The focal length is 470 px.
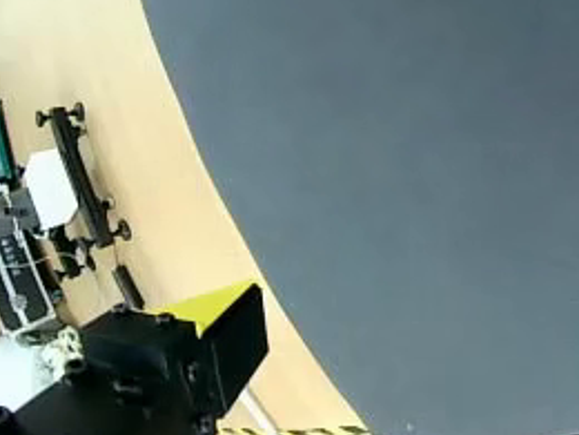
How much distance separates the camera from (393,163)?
11.30 inches

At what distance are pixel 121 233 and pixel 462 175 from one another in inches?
80.80

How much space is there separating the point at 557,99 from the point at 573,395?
0.203 meters

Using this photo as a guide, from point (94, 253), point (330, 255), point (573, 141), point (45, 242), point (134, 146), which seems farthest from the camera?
point (45, 242)

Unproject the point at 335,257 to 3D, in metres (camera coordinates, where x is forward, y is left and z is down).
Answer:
(0.343, -0.032, 0.029)

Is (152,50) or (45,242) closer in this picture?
(152,50)

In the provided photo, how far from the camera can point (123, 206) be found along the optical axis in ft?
6.756

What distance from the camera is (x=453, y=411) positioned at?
32.9 cm

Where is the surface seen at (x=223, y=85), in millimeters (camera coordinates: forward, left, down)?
(360, 55, -100)

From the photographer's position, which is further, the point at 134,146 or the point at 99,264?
the point at 99,264

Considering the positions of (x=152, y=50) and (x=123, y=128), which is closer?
(x=152, y=50)

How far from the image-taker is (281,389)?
5.918 feet

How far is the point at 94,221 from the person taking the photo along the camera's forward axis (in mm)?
2023

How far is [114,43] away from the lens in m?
1.776

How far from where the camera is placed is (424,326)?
316 mm

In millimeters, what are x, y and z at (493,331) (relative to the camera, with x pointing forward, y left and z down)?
(283, -128, 80)

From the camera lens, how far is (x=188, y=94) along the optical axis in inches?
15.40

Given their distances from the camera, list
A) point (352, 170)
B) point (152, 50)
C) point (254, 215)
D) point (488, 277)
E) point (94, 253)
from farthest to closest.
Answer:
point (94, 253)
point (152, 50)
point (254, 215)
point (352, 170)
point (488, 277)

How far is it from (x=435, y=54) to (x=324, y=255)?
168mm

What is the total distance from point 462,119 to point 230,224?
1.390 m

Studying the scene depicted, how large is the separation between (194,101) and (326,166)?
14.1 centimetres

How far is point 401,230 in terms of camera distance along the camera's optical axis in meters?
0.300

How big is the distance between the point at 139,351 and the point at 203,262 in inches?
68.50
